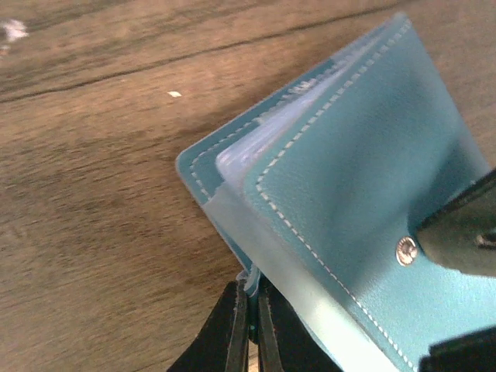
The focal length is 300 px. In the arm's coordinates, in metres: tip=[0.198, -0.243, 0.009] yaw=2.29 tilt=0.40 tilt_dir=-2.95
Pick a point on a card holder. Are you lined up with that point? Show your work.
Card holder: pixel (322, 178)
Where the gripper would land: (253, 299)
Gap right in the image ≈ 0.014 m
Gap up in the image ≈ 0.038 m
Image right, in the arm's axes = (cos(yaw), sin(yaw)) = (cos(2.29), sin(2.29)) = (-0.659, 0.752)
Image up, in the arm's axes = (-sin(yaw), cos(yaw)) = (-0.752, -0.659)
Move = gap right × image right + gap up × image up = 0.014 × (-0.659, 0.752) + 0.038 × (-0.752, -0.659) = (-0.038, -0.015) m
Target = tip + move = (0.198, -0.243) + (-0.038, -0.015) = (0.160, -0.258) m
Length of the move = √((-0.038)² + (-0.015)²) = 0.041 m
Lined up (within 0.02 m)? 0.041 ≥ 0.02, so no
